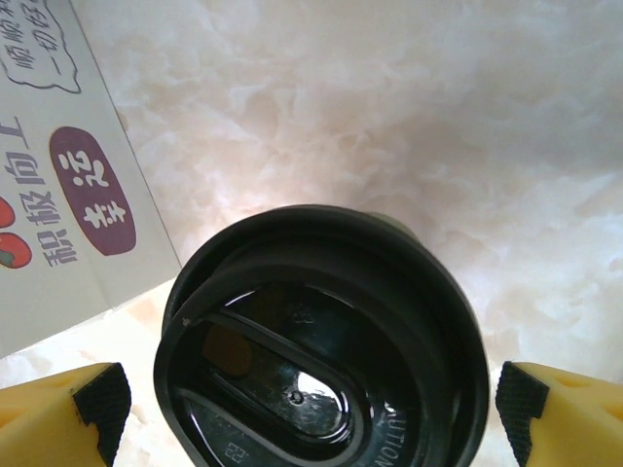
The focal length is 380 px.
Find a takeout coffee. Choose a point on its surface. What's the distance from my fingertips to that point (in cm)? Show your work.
Where the fingertips would meet: at (314, 382), depth ≈ 9.3 cm
Takeout coffee: at (321, 341), depth ≈ 9.5 cm
Forward = object depth - fingertip depth = 9.5 - 9.3 = 0.2 cm
Right of the fingertips ≈ 0.2 cm
Down from the fingertips ≈ -1.0 cm
Distance = sqrt(forward^2 + right^2 + down^2) = sqrt(0.2^2 + 0.2^2 + (-1.0)^2) = 1.0 cm
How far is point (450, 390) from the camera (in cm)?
9.3
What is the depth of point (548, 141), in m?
0.168
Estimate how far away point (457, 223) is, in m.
0.185
